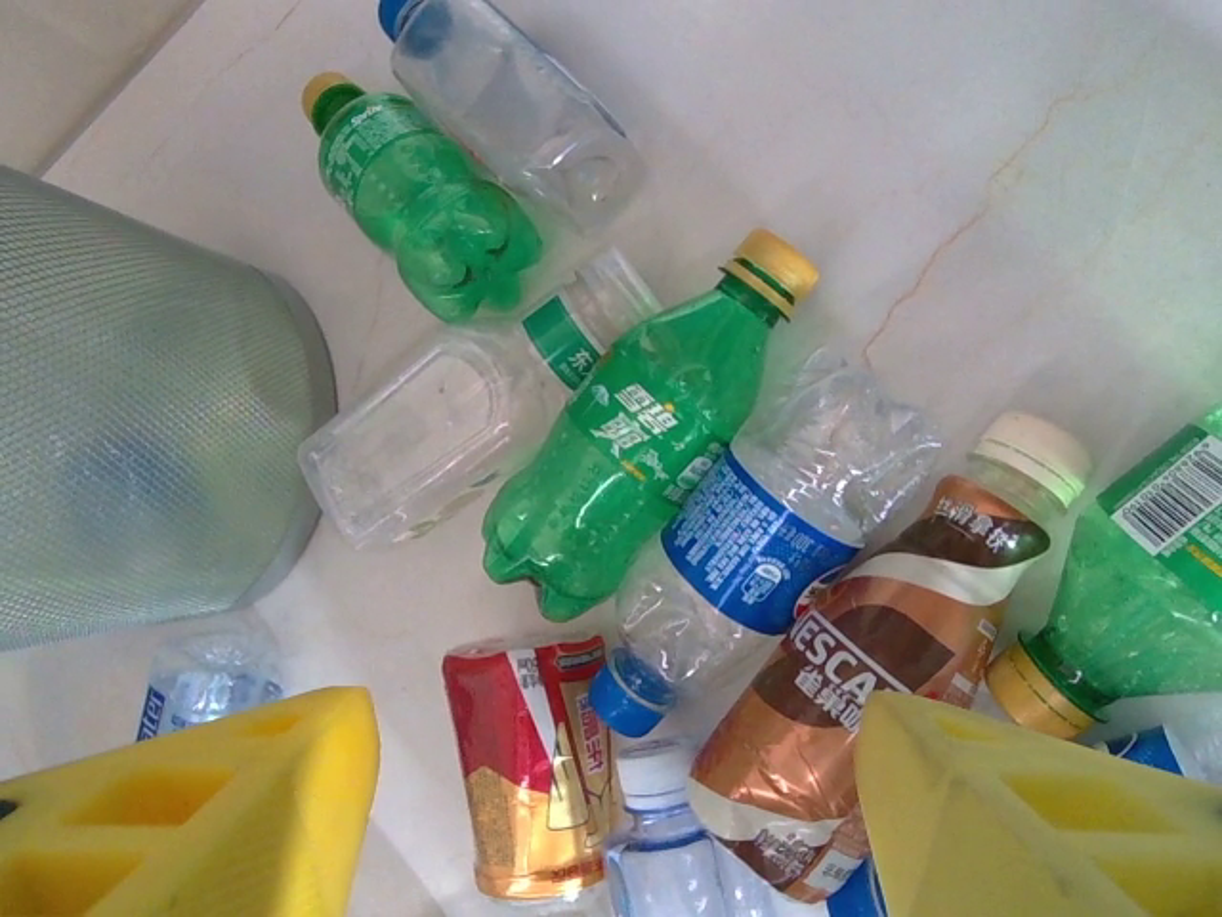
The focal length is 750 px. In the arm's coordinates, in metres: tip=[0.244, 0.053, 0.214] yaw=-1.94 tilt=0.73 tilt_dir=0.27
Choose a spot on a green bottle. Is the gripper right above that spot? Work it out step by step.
Green bottle: pixel (650, 449)
Where the gripper would land: (849, 615)
Error right in the picture ~ -0.064 m
Error up in the picture ~ 0.052 m
Picture right, in the arm's axes = (cos(yaw), sin(yaw)) = (cos(-1.94), sin(-1.94)) = (-0.361, -0.933)
Picture up, in the arm's axes = (-sin(yaw), cos(yaw)) = (0.933, -0.361)
Move = error right * picture right + error up * picture up = -0.064 * (-0.361, -0.933) + 0.052 * (0.933, -0.361) = (0.072, 0.041) m
Target = tip + move = (0.244, 0.053) + (0.072, 0.041) = (0.316, 0.094) m
Distance to move = sqrt(0.072**2 + 0.041**2) = 0.083 m
Lined up (within 0.02 m)? 0.083 >= 0.02, so no
